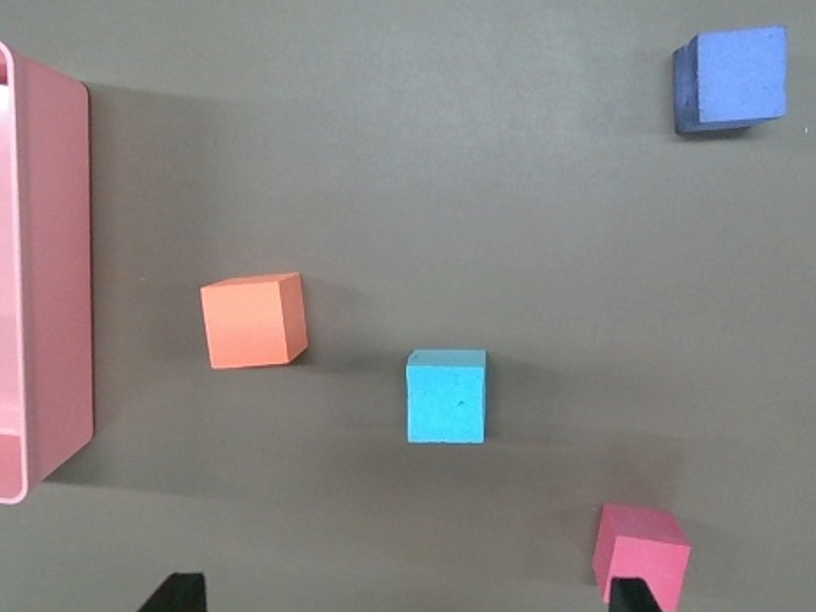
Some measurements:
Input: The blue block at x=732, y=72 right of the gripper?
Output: yes
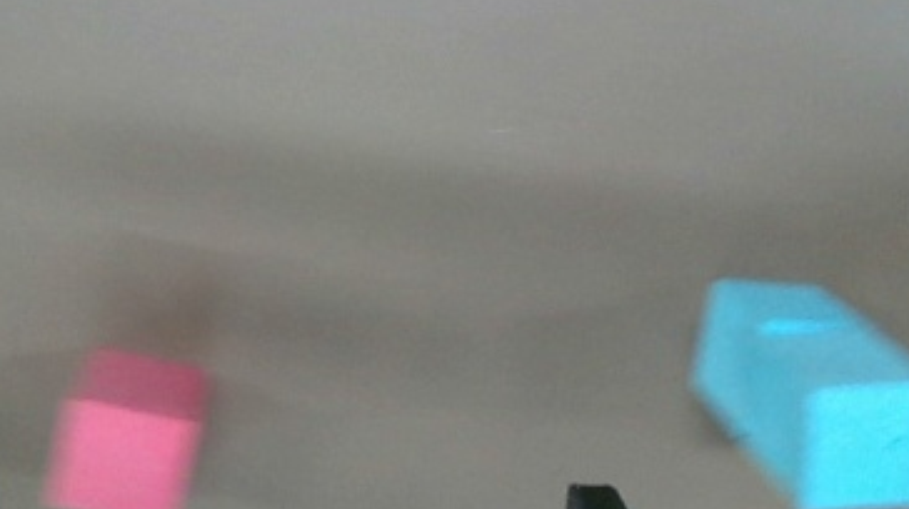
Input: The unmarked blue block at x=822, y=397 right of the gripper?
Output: yes
